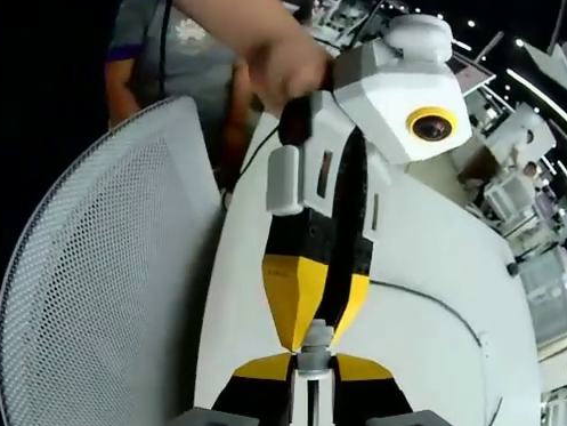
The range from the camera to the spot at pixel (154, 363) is 0.190 meters.
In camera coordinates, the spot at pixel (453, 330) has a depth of 0.350 meters.
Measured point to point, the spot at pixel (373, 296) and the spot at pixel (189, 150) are 0.323 meters apart.
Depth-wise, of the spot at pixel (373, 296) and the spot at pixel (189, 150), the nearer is the spot at pixel (189, 150).
